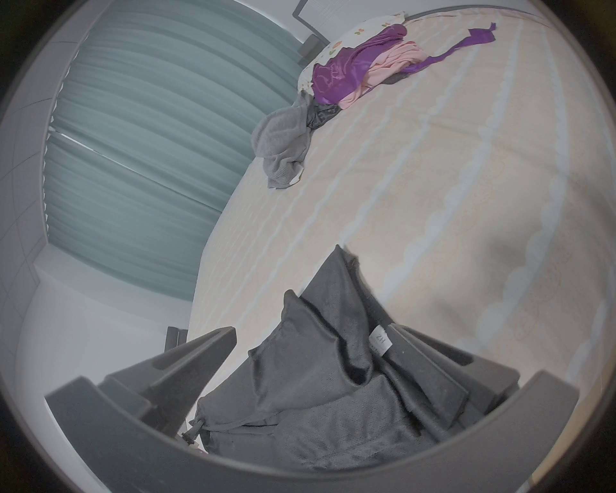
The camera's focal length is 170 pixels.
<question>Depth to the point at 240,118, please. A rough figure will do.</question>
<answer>1.08 m</answer>
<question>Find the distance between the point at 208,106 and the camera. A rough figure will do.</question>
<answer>0.94 m</answer>
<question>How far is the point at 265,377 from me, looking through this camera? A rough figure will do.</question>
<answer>0.17 m</answer>
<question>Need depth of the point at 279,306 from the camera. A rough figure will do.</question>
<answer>0.23 m</answer>
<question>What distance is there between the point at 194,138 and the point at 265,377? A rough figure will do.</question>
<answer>1.63 m</answer>
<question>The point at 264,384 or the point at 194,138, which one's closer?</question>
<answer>the point at 264,384</answer>
